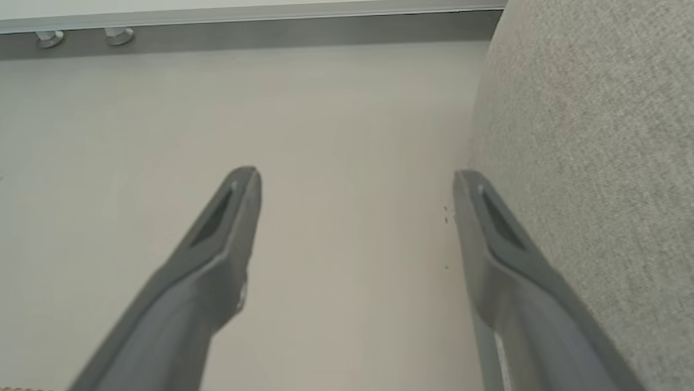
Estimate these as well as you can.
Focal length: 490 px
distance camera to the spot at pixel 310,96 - 55.4 cm
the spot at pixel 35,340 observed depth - 41.9 cm
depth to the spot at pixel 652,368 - 14.3 cm
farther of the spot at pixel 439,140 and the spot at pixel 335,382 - the spot at pixel 439,140
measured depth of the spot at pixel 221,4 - 53.7 cm
